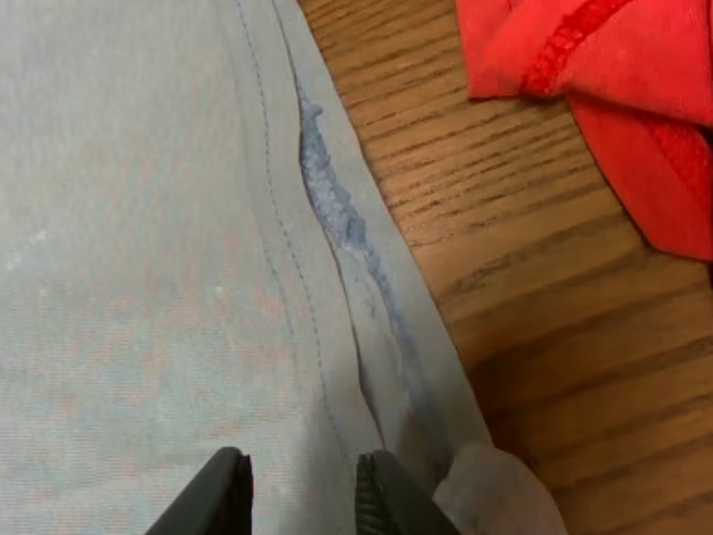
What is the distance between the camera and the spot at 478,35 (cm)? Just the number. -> 14.3
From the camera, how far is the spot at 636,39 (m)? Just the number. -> 0.129
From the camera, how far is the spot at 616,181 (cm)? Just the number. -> 13.7
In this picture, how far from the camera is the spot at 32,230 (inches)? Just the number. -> 6.2
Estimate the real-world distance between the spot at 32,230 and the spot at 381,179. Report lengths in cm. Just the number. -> 9.7
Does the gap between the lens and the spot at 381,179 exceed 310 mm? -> nope
